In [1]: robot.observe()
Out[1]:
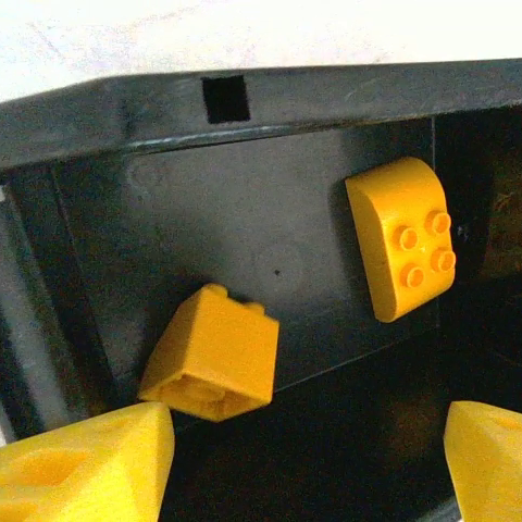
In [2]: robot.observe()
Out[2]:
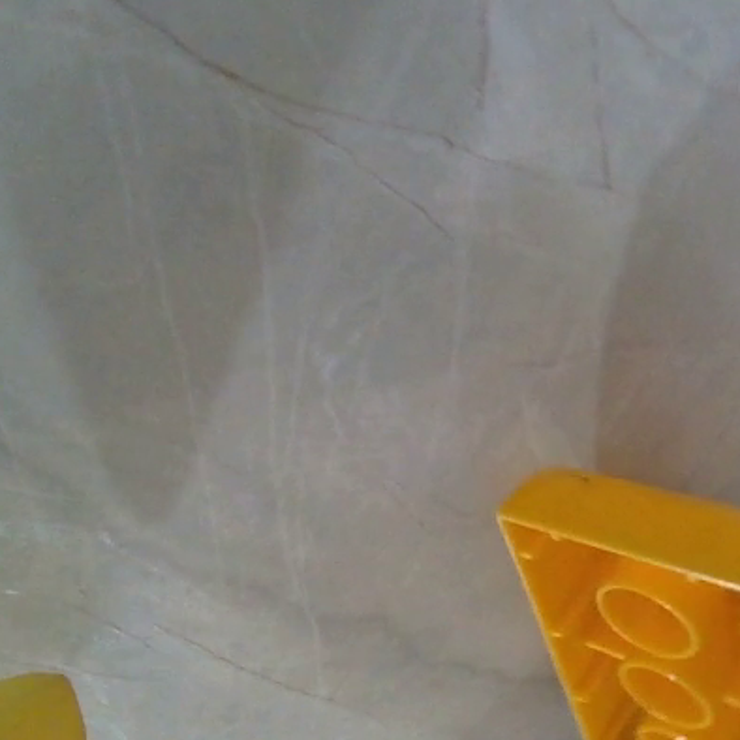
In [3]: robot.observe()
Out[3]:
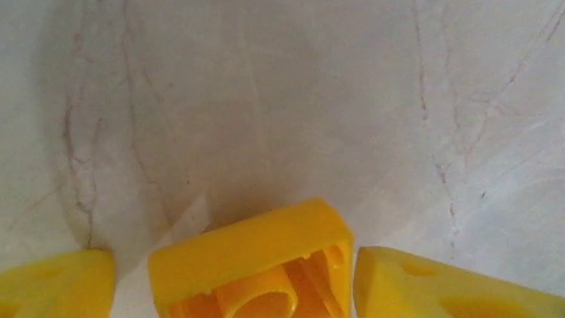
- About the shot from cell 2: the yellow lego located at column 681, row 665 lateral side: right
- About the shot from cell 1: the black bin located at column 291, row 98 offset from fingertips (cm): 0 to the left, 7 up, 1 forward
